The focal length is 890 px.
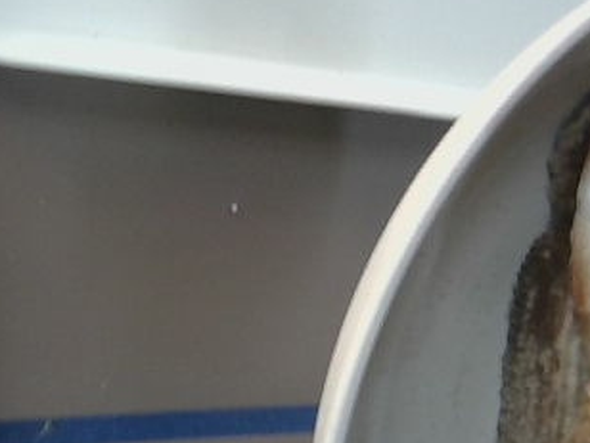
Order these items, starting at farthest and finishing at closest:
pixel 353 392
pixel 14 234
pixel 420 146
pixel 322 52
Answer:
pixel 420 146, pixel 322 52, pixel 14 234, pixel 353 392

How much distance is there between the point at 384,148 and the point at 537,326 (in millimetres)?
130

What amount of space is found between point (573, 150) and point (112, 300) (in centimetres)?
15.4

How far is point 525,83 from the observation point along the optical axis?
0.148m

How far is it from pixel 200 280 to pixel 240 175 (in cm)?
3.6

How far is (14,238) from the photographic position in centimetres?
25.6

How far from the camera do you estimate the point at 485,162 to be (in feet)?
0.546

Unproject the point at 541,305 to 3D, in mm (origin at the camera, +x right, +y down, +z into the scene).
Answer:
(47, 16, 174)

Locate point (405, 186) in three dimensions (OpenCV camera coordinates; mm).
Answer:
(36, -12, 298)

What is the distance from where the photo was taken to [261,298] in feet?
0.952

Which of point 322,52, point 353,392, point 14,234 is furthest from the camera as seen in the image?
point 322,52

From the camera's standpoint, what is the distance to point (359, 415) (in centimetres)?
17.5

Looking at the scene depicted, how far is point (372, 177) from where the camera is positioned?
0.972ft

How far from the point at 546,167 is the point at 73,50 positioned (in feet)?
0.451

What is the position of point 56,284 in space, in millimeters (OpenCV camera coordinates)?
(-72, 19, 264)

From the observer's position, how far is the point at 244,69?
26.7 cm

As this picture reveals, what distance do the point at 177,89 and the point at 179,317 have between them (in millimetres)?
72

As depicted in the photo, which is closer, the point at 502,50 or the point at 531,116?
the point at 531,116

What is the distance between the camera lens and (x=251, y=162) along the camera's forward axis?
0.916 ft

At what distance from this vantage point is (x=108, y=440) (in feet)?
0.920

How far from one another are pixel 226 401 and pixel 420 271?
138 mm

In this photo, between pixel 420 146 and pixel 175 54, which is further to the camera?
pixel 420 146
